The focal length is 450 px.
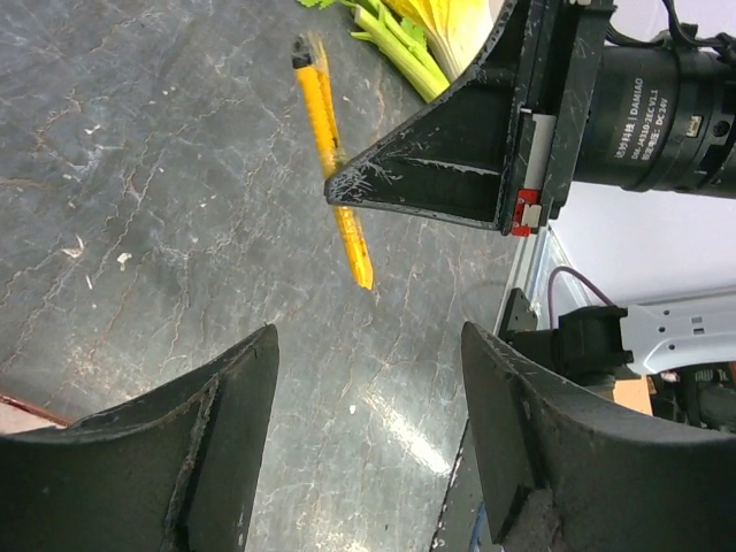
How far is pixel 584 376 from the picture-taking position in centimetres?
48.3

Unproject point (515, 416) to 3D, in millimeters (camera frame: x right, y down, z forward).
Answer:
(29, 28, 91)

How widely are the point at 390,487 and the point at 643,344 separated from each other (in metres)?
0.282

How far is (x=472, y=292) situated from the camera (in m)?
0.546

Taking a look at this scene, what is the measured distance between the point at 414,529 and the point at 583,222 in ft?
1.893

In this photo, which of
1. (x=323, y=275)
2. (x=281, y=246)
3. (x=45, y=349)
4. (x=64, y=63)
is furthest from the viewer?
(x=323, y=275)

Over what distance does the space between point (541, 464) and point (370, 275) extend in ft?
0.522

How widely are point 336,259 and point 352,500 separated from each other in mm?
193

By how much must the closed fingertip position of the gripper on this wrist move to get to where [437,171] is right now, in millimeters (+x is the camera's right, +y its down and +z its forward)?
(30, -67, 53)

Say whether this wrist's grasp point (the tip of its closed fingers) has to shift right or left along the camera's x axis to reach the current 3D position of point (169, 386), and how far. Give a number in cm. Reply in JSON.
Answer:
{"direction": "left", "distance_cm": 4.0}

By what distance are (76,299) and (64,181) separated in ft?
0.214

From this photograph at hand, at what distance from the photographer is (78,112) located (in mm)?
254

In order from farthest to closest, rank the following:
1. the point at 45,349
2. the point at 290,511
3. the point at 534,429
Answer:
the point at 290,511 > the point at 45,349 > the point at 534,429

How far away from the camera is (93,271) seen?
0.244 m

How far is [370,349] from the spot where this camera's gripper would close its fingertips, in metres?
0.249

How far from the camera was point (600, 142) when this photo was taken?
0.582 ft

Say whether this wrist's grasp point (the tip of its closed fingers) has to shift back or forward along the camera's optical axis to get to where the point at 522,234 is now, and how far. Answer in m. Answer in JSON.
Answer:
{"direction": "forward", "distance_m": 0.043}

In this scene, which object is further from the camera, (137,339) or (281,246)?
(281,246)

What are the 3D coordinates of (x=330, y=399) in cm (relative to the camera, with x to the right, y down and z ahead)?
(-3.5, 9.5, 35.1)

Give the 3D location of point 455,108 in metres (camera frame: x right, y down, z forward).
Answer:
(0.034, -0.072, 0.191)

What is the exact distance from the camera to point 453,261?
0.527 m

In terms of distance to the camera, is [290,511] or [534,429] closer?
[534,429]

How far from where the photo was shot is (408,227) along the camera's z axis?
0.473 m

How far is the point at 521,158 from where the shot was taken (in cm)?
17.8

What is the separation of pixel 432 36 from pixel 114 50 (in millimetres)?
371

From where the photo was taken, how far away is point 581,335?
0.486m
